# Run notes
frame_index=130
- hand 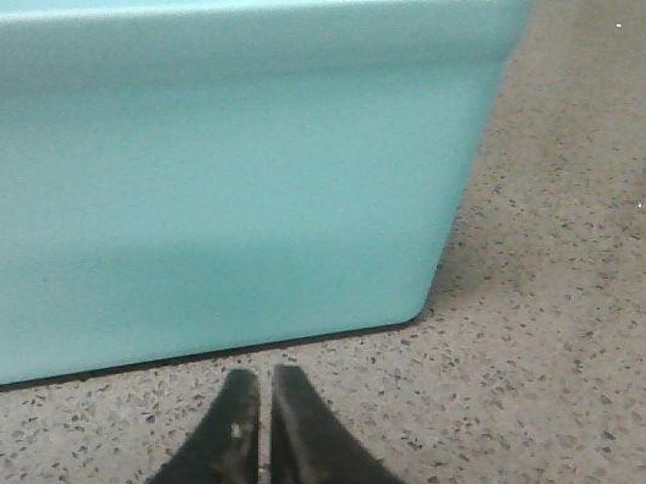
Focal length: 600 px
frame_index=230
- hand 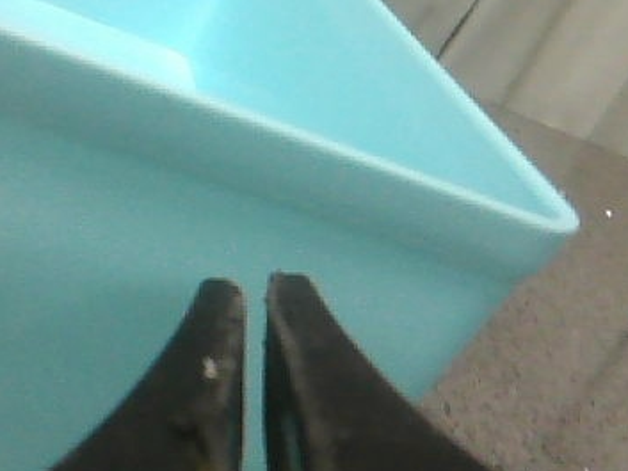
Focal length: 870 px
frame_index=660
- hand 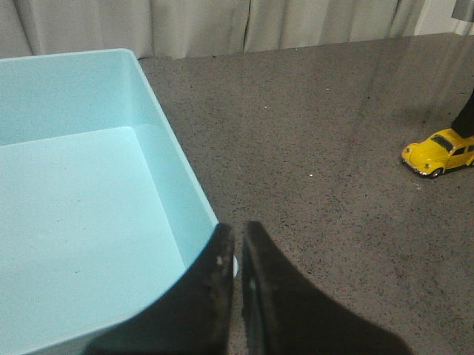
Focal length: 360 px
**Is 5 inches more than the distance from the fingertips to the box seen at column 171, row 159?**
No

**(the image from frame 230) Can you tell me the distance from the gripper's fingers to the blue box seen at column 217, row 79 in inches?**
11.9

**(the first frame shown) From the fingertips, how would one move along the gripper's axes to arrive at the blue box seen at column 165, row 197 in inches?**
left: 0.9; up: 1.5; forward: 1.7

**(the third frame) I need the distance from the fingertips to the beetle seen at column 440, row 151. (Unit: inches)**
16.2

